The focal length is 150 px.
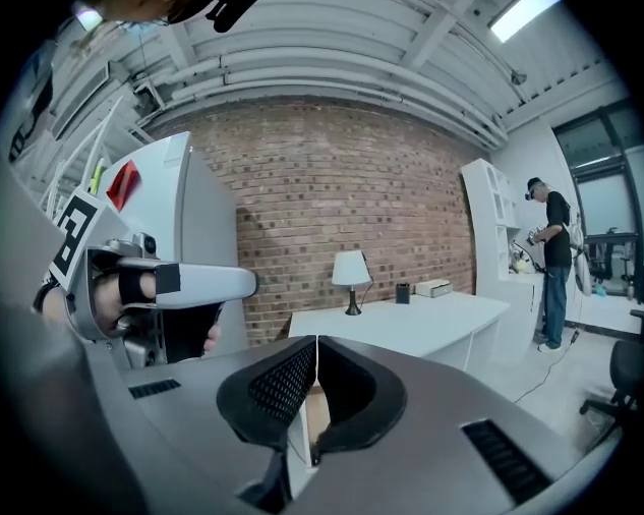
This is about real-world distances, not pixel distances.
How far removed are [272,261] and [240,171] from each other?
65.3cm

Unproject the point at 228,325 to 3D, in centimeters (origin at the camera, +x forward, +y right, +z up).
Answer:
(60.9, -42.9, -31.0)

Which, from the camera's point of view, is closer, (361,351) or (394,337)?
(361,351)

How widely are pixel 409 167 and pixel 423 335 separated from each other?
1265mm

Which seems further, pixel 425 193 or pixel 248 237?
pixel 425 193

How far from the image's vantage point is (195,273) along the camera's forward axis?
77 millimetres

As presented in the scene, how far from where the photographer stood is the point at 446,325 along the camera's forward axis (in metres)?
0.54

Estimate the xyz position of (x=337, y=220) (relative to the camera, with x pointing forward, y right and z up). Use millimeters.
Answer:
(989, 100, 244)

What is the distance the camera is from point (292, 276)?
0.94m

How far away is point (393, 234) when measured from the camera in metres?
1.05

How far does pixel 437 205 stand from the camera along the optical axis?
1.13 m

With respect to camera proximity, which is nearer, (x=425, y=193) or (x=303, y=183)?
(x=303, y=183)

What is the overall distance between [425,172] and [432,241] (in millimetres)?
628

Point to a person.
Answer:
(553, 265)

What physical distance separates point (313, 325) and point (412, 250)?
89.8cm

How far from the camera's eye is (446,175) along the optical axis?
45.60 inches

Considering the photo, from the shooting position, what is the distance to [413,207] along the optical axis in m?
1.08

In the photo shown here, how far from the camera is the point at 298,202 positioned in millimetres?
952
